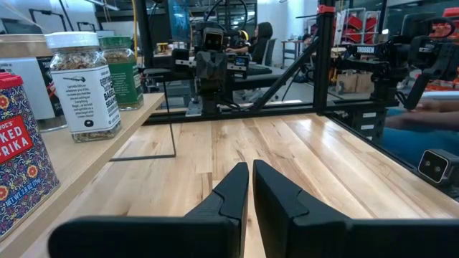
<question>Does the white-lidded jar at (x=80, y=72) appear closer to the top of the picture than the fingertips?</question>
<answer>Yes.</answer>
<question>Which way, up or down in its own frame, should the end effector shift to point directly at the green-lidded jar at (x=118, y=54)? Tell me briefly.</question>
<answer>The gripper should go up.</answer>
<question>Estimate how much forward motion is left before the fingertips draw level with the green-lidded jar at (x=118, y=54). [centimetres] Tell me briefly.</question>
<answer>That'd be 27.4 cm.</answer>
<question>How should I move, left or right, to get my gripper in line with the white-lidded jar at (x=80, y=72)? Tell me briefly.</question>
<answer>Going by the photo, left.</answer>
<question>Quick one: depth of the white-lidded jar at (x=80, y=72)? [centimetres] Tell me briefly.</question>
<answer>The depth is 22.2 cm.</answer>
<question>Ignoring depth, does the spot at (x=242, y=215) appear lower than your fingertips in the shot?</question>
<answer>Yes.</answer>
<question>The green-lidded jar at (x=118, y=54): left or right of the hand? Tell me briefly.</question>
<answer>left</answer>
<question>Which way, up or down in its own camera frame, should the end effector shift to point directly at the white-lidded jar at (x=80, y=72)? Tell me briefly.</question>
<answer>Up, as the camera sees it.</answer>
